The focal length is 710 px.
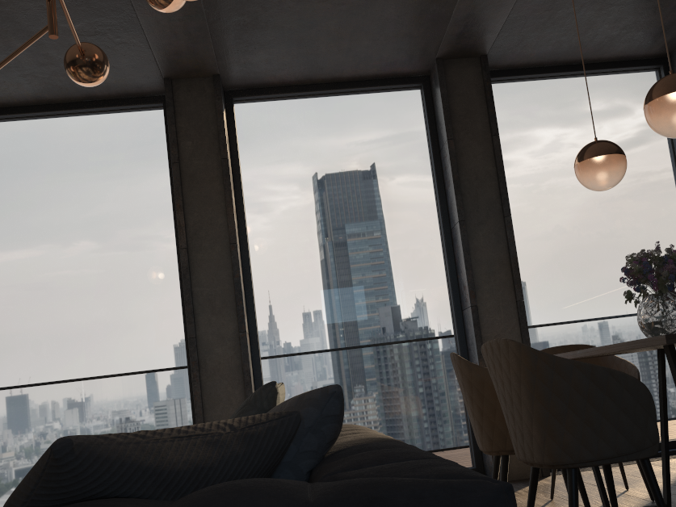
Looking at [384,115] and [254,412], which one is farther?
[384,115]

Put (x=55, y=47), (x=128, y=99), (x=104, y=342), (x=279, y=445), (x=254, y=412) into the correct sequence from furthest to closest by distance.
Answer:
(x=128, y=99) > (x=104, y=342) > (x=55, y=47) > (x=254, y=412) > (x=279, y=445)

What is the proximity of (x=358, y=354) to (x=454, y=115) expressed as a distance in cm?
184

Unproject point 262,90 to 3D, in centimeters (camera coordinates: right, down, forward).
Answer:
(-55, -119, 536)

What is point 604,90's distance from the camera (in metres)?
5.56

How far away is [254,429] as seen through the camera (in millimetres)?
1302

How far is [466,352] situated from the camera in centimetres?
504

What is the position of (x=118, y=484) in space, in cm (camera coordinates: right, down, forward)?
(-33, 35, 106)

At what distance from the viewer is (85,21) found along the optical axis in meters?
4.28

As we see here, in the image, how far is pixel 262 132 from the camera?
5.33m

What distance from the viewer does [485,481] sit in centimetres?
92

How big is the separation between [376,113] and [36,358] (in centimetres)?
298

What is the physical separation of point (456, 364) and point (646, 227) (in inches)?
121

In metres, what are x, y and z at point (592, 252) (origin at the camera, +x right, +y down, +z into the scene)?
(1.91, -0.01, 5.29)

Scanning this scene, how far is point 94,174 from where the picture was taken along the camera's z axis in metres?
5.20

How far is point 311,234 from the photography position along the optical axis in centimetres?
520

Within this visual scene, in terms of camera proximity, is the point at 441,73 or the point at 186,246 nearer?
the point at 186,246

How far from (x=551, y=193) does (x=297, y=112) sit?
6.53 feet

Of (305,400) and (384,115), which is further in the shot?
(384,115)

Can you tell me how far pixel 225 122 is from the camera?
5.14 metres

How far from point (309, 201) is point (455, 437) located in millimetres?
1997

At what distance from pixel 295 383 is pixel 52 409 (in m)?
1.64

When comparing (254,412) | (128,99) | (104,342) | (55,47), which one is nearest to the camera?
(254,412)
